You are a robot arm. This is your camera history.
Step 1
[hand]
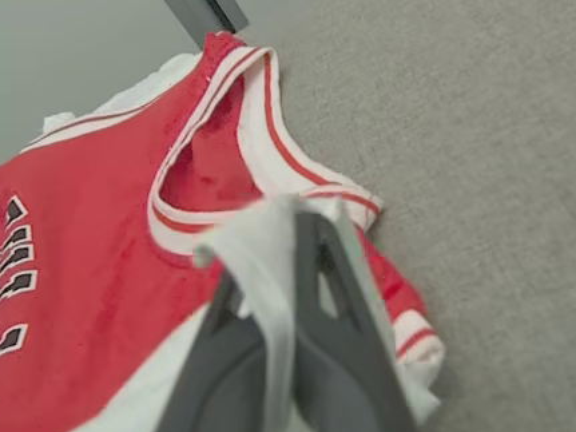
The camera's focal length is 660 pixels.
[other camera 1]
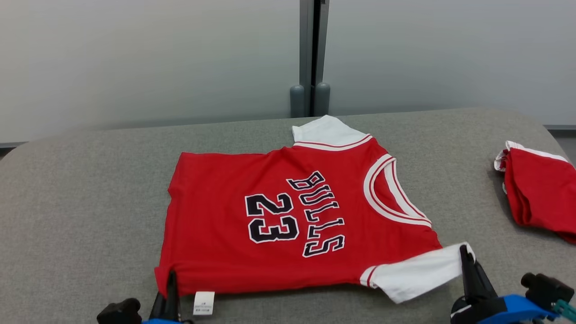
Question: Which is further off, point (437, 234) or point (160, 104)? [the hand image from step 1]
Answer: point (160, 104)

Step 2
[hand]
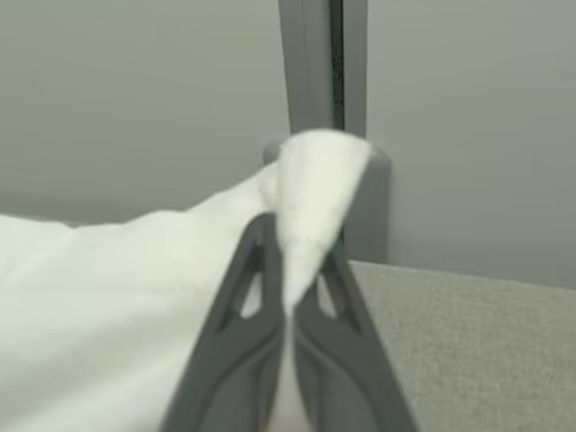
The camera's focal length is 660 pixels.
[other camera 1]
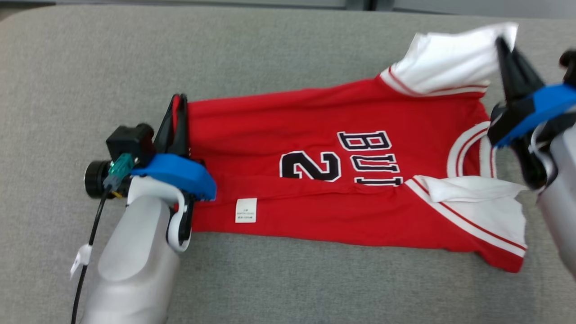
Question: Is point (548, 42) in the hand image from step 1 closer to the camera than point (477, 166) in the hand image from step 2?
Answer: yes

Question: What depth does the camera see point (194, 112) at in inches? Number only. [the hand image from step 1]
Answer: 12.5

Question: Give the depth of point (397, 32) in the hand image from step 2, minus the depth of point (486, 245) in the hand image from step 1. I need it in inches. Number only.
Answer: 11.4

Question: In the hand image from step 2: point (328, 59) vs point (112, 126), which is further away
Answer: point (112, 126)

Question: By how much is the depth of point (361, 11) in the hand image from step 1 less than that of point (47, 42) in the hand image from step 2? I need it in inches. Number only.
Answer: 8.4

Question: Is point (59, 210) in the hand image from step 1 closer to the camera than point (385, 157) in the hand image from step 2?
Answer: yes

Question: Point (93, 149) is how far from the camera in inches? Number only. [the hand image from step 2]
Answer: 23.8

